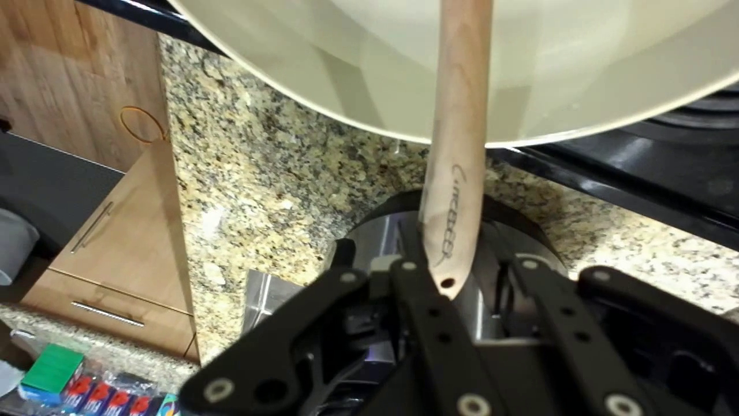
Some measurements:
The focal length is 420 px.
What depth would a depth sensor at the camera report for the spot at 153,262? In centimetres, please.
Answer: around 132.8 centimeters
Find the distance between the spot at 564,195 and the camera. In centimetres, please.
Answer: around 37.4 centimeters
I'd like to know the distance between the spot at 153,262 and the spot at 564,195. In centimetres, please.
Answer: around 129.5 centimeters
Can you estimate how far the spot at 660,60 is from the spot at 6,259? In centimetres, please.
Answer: around 324.3 centimeters
